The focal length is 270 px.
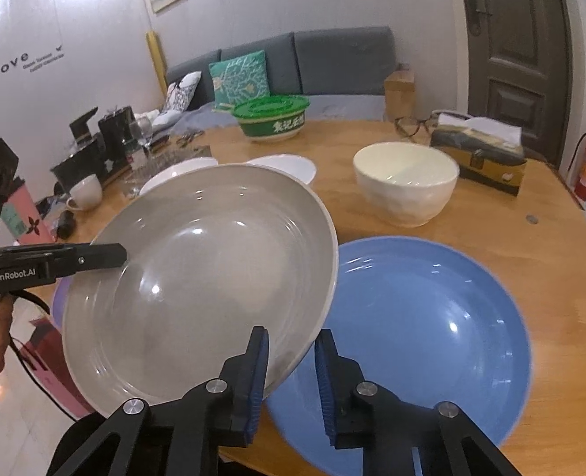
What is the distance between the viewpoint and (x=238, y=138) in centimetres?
64.8

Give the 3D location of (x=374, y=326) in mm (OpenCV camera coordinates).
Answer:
(61, 65, 189)

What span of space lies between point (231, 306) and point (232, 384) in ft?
0.309

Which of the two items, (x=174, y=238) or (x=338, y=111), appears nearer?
(x=174, y=238)

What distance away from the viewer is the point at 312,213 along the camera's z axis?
0.165m

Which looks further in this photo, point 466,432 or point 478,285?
point 478,285

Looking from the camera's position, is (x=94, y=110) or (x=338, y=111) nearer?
(x=94, y=110)

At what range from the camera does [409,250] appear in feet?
0.729

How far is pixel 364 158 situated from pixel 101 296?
0.301m

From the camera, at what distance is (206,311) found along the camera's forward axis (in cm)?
17.1

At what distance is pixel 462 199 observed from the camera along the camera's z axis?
0.313 metres

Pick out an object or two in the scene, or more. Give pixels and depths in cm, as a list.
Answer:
- flat blue plate (421, 342): 17.2 cm

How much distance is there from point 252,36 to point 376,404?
2123mm

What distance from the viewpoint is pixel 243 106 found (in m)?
0.598

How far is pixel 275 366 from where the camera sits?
4.63 inches

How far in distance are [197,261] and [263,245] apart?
5.4cm

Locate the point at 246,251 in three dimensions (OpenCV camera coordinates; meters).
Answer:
(-0.033, 0.009, 0.190)

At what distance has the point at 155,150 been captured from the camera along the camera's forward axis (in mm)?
760
